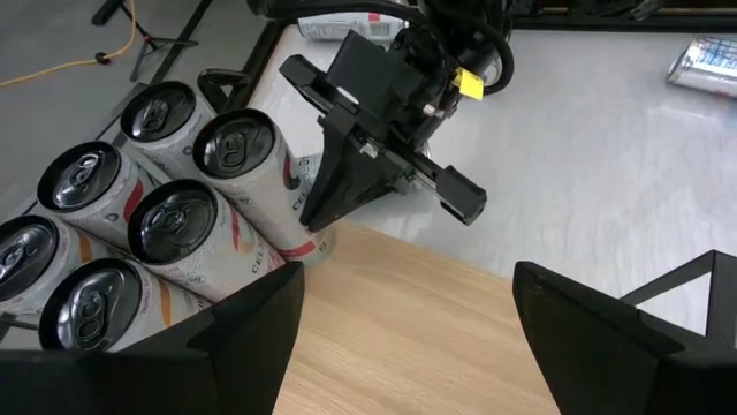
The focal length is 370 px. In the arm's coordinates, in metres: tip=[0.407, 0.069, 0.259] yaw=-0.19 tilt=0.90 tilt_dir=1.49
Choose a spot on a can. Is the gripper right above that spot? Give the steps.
Can: pixel (196, 242)
Where the gripper would land: (422, 374)
Offset right in the image ≈ -0.114 m
Offset up in the image ≈ 0.048 m
Image right, in the arm's axes = (cos(yaw), sin(yaw)) = (cos(-0.19), sin(-0.19)) = (0.982, -0.189)
Image up, in the arm's axes = (-sin(yaw), cos(yaw)) = (0.189, 0.982)
Move = offset right × image right + offset up × image up = -0.114 × (0.982, -0.189) + 0.048 × (0.189, 0.982) = (-0.103, 0.069) m
Target = tip + move = (0.407, 0.069) + (-0.103, 0.069) = (0.304, 0.138) m
Length of the move = √((-0.103)² + 0.069²) = 0.124 m
Lined up (within 0.02 m)? 0.124 ≥ 0.02, so no
